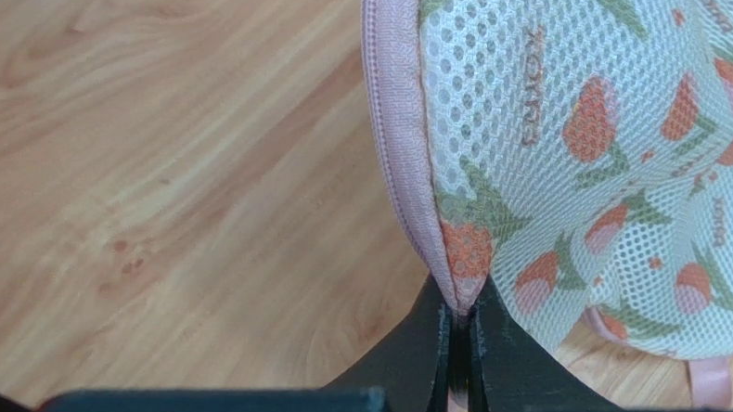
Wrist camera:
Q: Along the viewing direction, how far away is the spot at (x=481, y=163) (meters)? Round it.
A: 0.11 meters
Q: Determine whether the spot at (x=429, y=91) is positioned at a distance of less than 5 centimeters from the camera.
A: no
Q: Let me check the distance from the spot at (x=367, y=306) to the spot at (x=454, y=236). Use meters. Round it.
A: 0.18 meters
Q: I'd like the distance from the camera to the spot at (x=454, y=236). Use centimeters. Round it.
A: 11 centimeters
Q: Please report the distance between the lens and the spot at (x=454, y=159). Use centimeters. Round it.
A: 10 centimeters
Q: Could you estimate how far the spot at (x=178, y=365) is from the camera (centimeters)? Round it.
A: 27 centimeters
